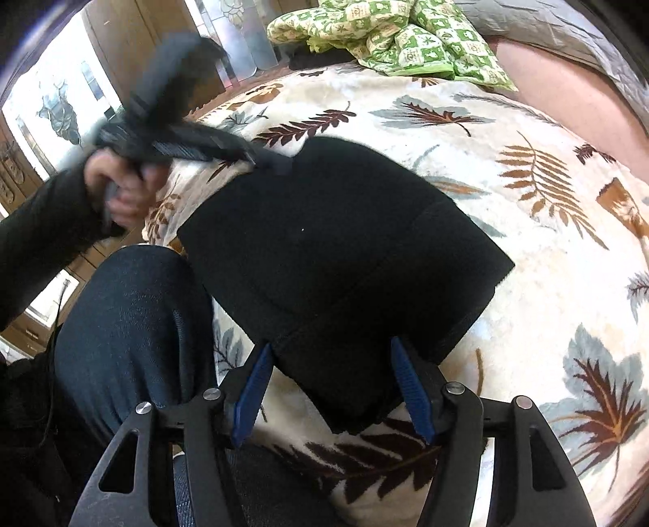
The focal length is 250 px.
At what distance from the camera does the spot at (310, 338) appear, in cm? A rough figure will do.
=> 12
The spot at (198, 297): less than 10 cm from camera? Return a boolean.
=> false
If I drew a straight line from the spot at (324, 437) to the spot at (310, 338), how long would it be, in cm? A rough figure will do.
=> 6
